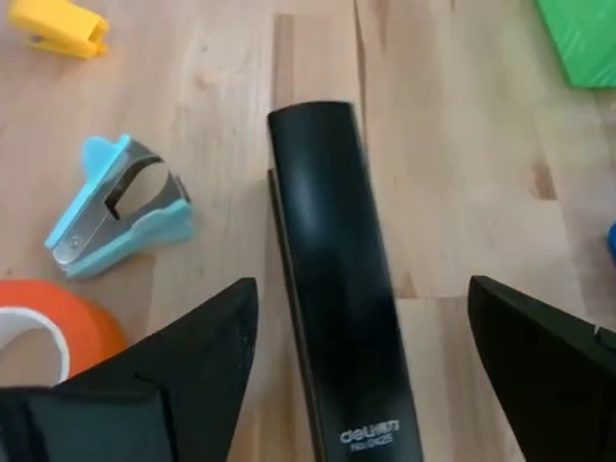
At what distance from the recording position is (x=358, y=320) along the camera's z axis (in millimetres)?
108

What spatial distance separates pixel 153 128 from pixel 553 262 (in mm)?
187

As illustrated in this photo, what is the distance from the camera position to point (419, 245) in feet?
0.57

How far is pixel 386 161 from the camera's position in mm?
189

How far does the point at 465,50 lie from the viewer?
215mm

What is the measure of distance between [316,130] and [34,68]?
0.16 metres

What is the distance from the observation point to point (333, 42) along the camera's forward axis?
0.22 meters

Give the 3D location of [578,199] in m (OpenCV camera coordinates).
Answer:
(0.124, -0.014, 0.183)

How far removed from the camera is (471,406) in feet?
0.50

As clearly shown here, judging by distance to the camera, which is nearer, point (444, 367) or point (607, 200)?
point (444, 367)

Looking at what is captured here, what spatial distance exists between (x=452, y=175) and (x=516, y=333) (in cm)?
11.2

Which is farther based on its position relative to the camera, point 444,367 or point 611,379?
point 444,367

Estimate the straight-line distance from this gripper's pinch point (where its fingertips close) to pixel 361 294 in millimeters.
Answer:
4

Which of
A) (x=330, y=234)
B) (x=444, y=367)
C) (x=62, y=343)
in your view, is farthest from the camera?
(x=444, y=367)

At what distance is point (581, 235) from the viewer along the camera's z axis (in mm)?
177

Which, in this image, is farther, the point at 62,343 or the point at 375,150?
the point at 375,150

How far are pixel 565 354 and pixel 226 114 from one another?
170 millimetres

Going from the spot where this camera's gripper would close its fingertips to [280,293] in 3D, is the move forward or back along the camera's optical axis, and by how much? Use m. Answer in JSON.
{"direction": "forward", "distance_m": 0.058}

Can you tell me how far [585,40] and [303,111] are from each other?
16.2 centimetres

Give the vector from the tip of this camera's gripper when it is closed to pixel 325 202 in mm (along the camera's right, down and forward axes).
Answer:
(-12, -26, 8)

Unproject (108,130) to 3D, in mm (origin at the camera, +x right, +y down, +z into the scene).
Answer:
(-90, -46, 194)

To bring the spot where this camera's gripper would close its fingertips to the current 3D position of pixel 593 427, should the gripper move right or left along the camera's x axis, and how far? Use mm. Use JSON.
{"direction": "right", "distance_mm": 30}

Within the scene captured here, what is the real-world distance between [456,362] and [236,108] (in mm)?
147

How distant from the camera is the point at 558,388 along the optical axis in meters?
0.07

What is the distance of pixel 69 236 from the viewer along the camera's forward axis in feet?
0.52

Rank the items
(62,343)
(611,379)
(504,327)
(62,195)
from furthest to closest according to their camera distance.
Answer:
(62,195), (62,343), (504,327), (611,379)

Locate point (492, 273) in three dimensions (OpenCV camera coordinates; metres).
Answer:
(0.077, 0.018, 0.170)
